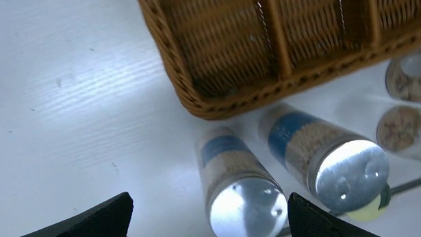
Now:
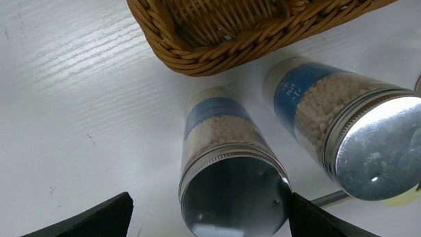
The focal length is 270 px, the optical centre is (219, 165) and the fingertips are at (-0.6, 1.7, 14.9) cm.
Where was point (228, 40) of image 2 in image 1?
[234, 93]
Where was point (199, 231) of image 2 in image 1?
[222, 235]
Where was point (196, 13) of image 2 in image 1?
[209, 72]
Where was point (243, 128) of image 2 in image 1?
[249, 159]
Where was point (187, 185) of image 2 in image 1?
[213, 201]
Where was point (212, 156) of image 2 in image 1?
[231, 179]
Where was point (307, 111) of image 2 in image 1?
[294, 148]
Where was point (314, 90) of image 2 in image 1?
[299, 133]
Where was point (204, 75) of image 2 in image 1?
[218, 119]
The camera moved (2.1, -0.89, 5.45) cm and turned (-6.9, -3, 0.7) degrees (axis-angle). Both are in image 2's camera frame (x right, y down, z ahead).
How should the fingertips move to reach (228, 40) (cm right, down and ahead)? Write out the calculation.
Match in image 1: (234, 93)
Lens distortion: small
Corrected for the turn = (234, 93) rotated by (6.9, 3, -0.7) degrees = (248, 56)
Parallax in x = 248 − 228 = 20 px
Pixels from centre = 248 − 219 = 29 px
Depth = (focal length × move right − pixels from centre × move ahead) / parallax = (270 × 2.1 − 29 × 5.45) / 20 = (567 − 158.05) / 20 = 408.95 / 20 = 20.4 cm
Right of the camera = (x − centre x) × depth / focal length = (228 − 219) × 20.4 / 270 = 0.7 cm
Down from the camera = (y − centre y) × depth / focal length = (40 − 165) × 20.4 / 270 = -9.4 cm
Offset = (right, down, depth) − fingertips = (0.7, -9.4, 20.4) − (-0.6, 1.7, 14.9) = (1.3, -11.1, 5.5) cm
Would closing now pinch that exact spot? no
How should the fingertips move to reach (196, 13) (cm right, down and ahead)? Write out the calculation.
Match in image 1: (209, 72)
Lens distortion: small
Corrected for the turn = (209, 72) rotated by (6.9, 3, -0.7) degrees = (222, 34)
Parallax in x = 222 − 196 = 26 px
Pixels from centre = 222 − 219 = 3 px
Depth = (focal length × move right − pixels from centre × move ahead) / parallax = (270 × 2.1 − 3 × 5.45) / 26 = (567 − 16.35) / 26 = 550.65 / 26 = 21.2 cm
Right of the camera ≈ -1.8 cm
Down from the camera ≈ -12.1 cm
Offset = (right, down, depth) − fingertips = (-1.8, -12.1, 21.2) − (-0.6, 1.7, 14.9) = (-1.2, -13.8, 6.3) cm
Would closing now pinch that exact spot? no
